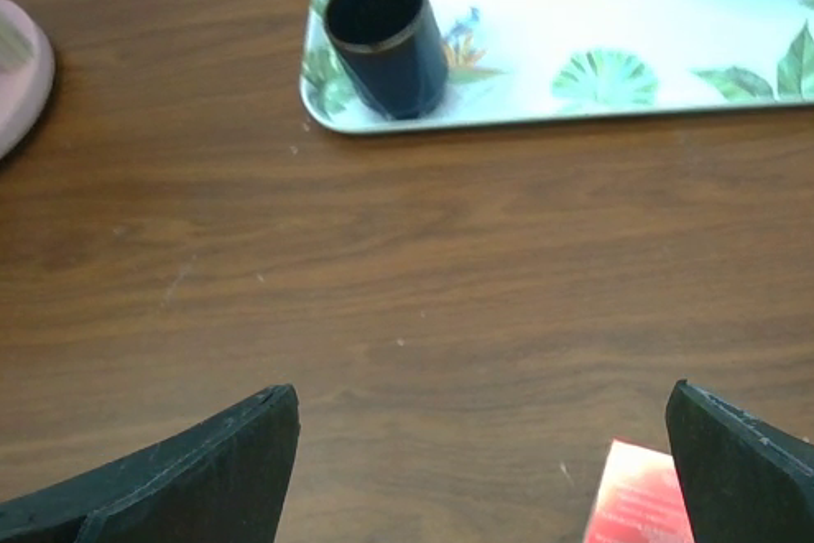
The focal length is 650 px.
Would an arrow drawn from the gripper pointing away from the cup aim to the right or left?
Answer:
right
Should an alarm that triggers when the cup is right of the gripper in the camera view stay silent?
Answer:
yes
